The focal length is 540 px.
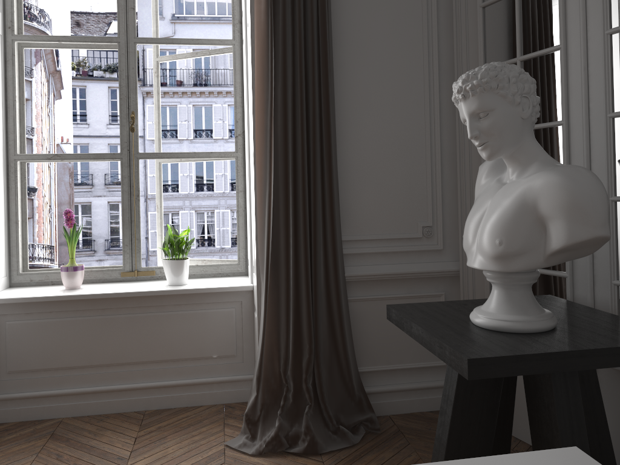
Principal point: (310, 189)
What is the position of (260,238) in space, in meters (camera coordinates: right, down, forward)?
(-0.25, 0.26, 2.75)

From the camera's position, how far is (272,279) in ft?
9.05

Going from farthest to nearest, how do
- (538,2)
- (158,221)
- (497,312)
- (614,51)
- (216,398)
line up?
1. (158,221)
2. (216,398)
3. (538,2)
4. (614,51)
5. (497,312)

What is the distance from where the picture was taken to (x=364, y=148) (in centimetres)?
295

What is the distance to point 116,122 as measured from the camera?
6.10m

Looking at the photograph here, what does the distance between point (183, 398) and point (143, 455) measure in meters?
0.57

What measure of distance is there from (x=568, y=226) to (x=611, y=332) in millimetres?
427

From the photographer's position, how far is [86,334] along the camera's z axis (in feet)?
9.95

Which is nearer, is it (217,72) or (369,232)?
(369,232)

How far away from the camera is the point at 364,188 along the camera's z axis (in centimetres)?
295

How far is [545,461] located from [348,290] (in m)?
2.01

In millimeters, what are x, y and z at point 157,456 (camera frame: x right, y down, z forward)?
(-722, 1261, 2526)

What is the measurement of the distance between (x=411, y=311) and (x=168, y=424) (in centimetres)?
160

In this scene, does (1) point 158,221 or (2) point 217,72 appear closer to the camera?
(1) point 158,221

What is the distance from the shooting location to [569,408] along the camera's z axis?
1664mm

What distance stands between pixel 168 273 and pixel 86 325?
0.52 meters

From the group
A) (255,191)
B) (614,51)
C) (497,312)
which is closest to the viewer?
(497,312)

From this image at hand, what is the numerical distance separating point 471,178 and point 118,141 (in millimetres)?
4480

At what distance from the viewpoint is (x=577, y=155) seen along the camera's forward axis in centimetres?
228

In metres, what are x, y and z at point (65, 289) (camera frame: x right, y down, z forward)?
(-1.43, 0.59, 3.14)

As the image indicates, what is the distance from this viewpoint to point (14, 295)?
3002mm

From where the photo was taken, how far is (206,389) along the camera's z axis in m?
3.13

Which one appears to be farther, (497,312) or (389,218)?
(389,218)
